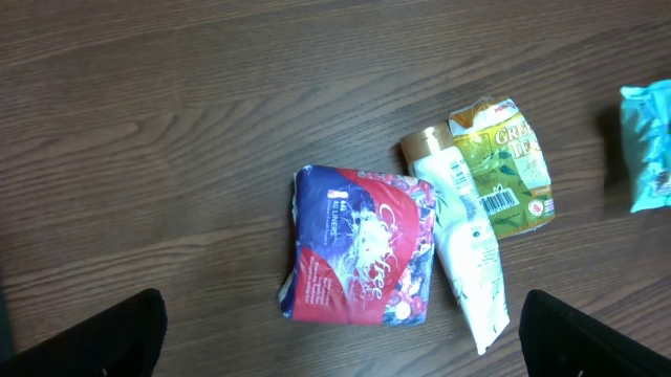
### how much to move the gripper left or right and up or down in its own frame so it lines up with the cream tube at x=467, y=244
12.0 centimeters right, 11.1 centimeters down

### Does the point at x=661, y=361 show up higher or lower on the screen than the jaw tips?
lower

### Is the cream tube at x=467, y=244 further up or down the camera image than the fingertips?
up

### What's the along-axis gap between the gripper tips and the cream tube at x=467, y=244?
18.8 centimeters

